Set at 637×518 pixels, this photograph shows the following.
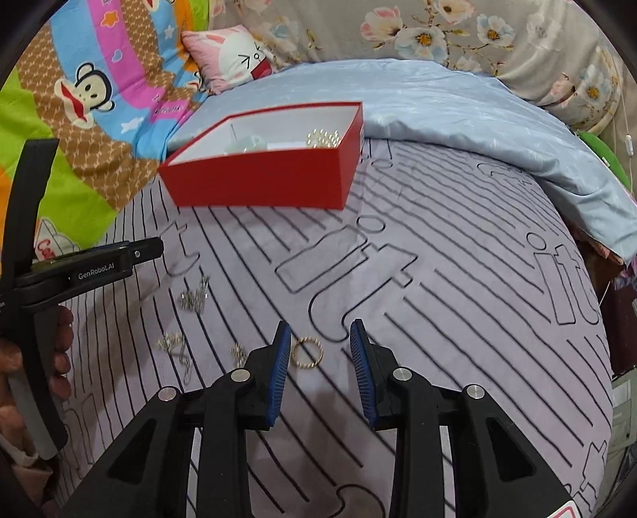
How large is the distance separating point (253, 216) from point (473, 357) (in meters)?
0.230

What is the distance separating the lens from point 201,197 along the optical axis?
0.264m

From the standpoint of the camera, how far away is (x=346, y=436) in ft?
0.382

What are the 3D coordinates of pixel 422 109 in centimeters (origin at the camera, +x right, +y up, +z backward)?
(17.9, 27.6, -34.0)

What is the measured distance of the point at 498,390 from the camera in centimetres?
11.2

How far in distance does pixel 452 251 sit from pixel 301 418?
0.169 m

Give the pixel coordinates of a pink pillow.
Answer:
(235,55)

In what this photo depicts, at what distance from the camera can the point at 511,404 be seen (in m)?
0.103

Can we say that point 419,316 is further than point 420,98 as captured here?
No

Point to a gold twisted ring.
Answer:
[306,352]

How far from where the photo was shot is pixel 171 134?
0.428m

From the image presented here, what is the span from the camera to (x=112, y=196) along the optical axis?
0.368 m

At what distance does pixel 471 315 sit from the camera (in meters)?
0.148

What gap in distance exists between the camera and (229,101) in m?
0.544

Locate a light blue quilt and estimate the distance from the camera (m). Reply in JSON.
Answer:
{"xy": [457, 116], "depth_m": 0.327}

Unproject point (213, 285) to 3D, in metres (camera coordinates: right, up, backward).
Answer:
(-0.089, -0.015, -0.196)

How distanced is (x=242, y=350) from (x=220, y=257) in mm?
96

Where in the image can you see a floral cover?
(497, 36)

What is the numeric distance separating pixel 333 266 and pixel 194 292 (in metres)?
0.121

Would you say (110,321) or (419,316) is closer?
(419,316)
